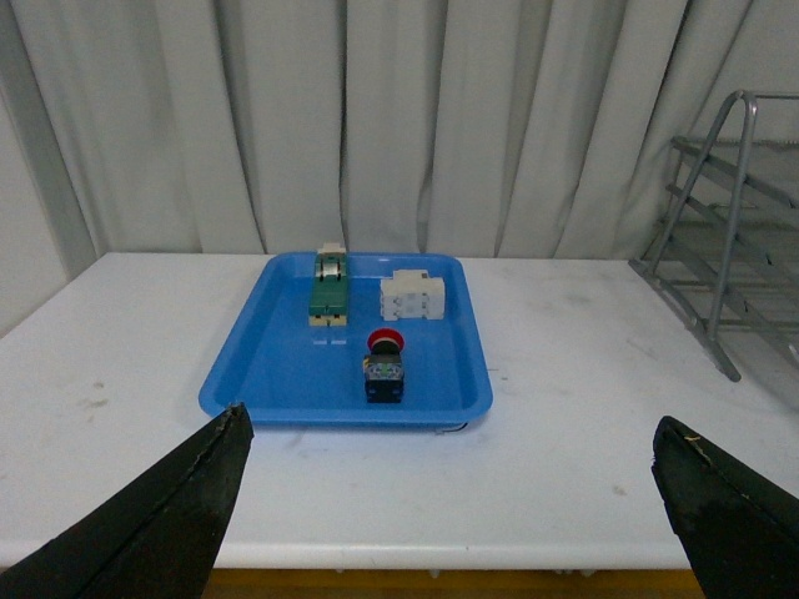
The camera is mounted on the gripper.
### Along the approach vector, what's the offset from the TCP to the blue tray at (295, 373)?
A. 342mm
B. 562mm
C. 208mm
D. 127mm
A. 342mm

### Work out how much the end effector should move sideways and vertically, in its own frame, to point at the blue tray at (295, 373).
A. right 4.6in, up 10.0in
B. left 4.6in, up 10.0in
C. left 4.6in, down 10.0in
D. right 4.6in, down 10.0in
C. left 4.6in, down 10.0in

